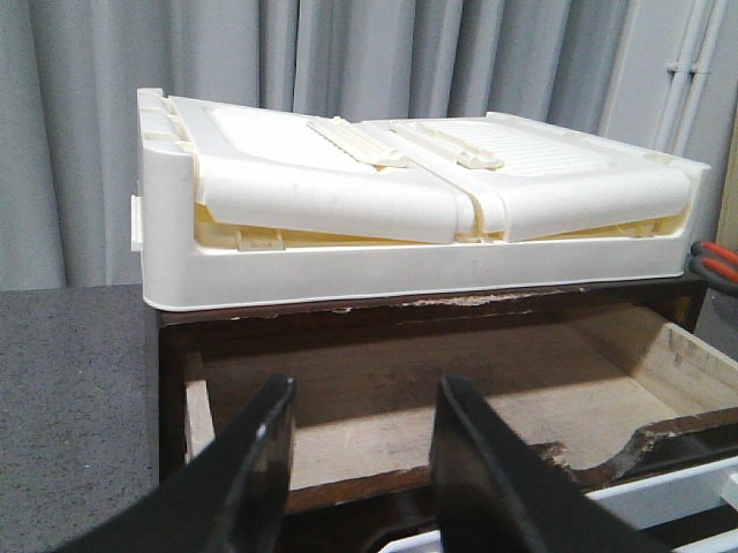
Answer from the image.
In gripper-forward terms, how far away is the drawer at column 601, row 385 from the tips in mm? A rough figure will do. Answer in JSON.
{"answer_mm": 241}
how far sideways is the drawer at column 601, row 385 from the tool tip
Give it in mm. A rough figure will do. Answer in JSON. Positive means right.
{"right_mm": 165}
